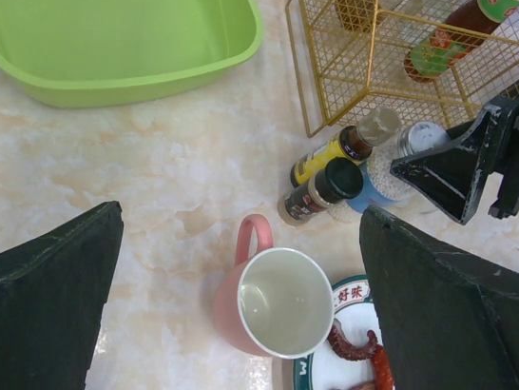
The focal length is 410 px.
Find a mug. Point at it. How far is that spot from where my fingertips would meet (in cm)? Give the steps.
Where the fingertips would meet: pixel (236, 215), depth ≈ 14.9 cm
Mug: pixel (273, 302), depth ≈ 38.7 cm
Forward = object depth - fingertip depth = 38.7 - 14.9 = 23.8 cm
Right of the fingertips ≈ 3.4 cm
Down from the fingertips ≈ 11.3 cm
Distance = √(forward² + right² + down²) = √(23.8² + 3.4² + 11.3²) = 26.6 cm
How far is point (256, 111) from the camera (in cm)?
50.1
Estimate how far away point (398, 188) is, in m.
0.385
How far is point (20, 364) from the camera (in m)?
0.082
